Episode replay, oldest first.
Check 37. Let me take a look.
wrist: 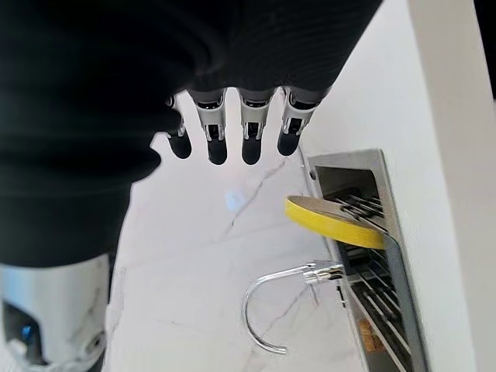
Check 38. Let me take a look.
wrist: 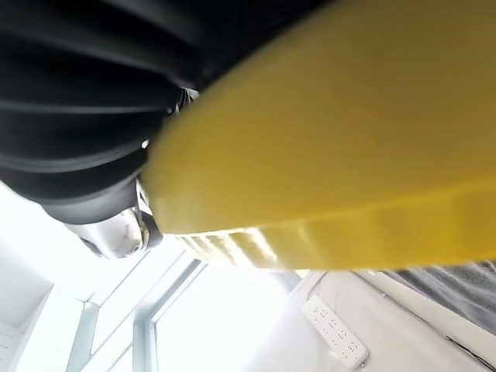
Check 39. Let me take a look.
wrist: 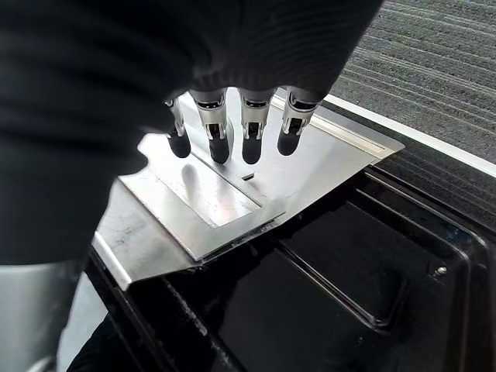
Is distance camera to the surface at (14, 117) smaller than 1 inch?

no

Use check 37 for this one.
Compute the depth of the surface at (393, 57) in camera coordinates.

7.8 inches

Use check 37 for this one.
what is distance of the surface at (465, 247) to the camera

7.6 inches

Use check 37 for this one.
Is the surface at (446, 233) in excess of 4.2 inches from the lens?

yes

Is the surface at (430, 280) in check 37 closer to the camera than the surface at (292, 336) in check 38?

yes

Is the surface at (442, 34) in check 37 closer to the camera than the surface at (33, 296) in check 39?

no

